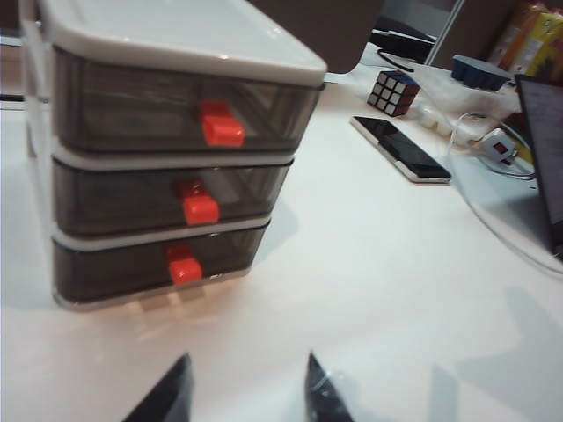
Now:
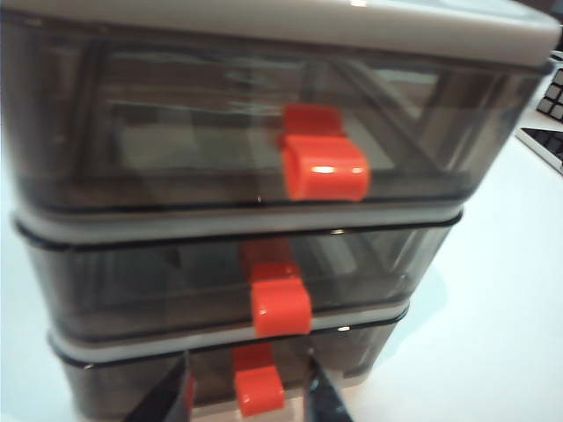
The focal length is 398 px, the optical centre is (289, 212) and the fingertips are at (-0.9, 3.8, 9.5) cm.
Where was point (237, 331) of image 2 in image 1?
[173, 231]
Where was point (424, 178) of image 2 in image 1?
[272, 140]
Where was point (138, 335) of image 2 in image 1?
[115, 233]
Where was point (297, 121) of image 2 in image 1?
[208, 108]
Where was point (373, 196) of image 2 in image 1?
[246, 148]
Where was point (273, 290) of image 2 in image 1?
[196, 200]
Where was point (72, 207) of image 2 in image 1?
[86, 149]
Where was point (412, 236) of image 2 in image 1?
[268, 173]
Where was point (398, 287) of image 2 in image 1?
[263, 207]
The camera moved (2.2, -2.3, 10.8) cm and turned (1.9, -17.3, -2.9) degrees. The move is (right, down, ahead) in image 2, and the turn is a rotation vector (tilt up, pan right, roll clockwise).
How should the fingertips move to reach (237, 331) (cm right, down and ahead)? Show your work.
In image 1: (173, 231)
Lens distortion: small
With the camera's turn undone = (173, 231) rotated by (-1.9, 17.3, 2.9) degrees = (295, 241)
Parallax in y = 241 - 331 = -90 px
Pixels from centre = 241 - 212 = 29 px
Depth = (focal length × move down - pixels from centre × move ahead) / parallax = (398 × (-2.3) - 29 × 10.8) / (-90) = (-915.4 - 313.2) / (-90) = -1228.6 / (-90) = 13.7 cm
Right of the camera = (x - centre x) × depth / focal length = (237 - 289) × 13.7 / 398 = -1.8 cm
Down from the camera = (y - centre y) × depth / focal length = (331 - 212) × 13.7 / 398 = 4.1 cm
Offset = (right, down, depth) - fingertips = (-1.8, 4.1, 13.7) - (-0.9, 3.8, 9.5) = (-0.9, 0.3, 4.2) cm
Between the fingers? no
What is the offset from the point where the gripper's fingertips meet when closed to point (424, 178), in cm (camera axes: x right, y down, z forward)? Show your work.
In image 1: (272, 140)
Lens distortion: small
With the camera's turn undone = (272, 140) rotated by (-1.9, 17.3, 2.9) degrees = (398, 154)
Parallax in x = 398 - 424 = -26 px
Pixels from centre = 398 - 289 = 109 px
Depth = (focal length × move right - pixels from centre × move ahead) / parallax = (398 × 2.2 - 109 × 10.8) / (-26) = (875.6 - 1177.2) / (-26) = -301.6 / (-26) = 11.6 cm
Right of the camera = (x - centre x) × depth / focal length = (424 - 289) × 11.6 / 398 = 3.9 cm
Down from the camera = (y - centre y) × depth / focal length = (178 - 212) × 11.6 / 398 = -1.0 cm
Offset = (right, down, depth) - fingertips = (3.9, -1.0, 11.6) - (-0.9, 3.8, 9.5) = (4.8, -4.8, 2.1) cm
Between the fingers? no
